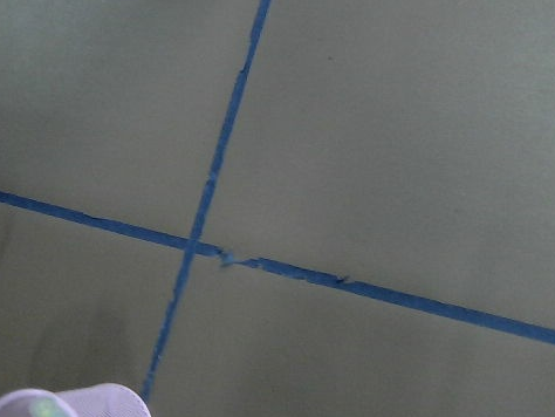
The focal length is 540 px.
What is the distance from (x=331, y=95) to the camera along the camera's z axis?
456mm

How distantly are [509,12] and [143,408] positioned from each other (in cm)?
43.3

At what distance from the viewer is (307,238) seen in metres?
0.43

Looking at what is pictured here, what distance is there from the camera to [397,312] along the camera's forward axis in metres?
0.41

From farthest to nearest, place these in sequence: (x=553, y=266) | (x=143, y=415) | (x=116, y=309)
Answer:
1. (x=116, y=309)
2. (x=143, y=415)
3. (x=553, y=266)

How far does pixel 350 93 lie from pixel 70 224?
27.2 cm

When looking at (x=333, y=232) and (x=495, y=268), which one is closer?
(x=495, y=268)

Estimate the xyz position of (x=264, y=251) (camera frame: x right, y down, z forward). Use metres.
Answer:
(-0.011, 0.034, 0.440)

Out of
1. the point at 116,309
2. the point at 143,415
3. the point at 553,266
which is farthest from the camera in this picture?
the point at 116,309

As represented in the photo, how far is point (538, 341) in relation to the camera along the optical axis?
378 mm

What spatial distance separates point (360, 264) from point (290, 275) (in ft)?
0.18

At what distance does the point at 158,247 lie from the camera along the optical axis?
0.46 meters

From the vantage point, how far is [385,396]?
15.52 inches

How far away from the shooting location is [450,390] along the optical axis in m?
0.39

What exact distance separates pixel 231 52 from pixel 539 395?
369mm

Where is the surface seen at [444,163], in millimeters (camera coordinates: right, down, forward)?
(131, -35, 421)

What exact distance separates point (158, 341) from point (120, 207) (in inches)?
4.77

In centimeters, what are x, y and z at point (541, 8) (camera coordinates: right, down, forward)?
(21.5, -16.3, 42.9)

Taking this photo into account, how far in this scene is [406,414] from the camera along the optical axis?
0.39m

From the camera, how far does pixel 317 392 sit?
406mm

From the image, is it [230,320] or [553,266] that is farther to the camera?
[230,320]

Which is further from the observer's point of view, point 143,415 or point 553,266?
point 143,415

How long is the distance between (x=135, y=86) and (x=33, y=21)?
0.488 feet
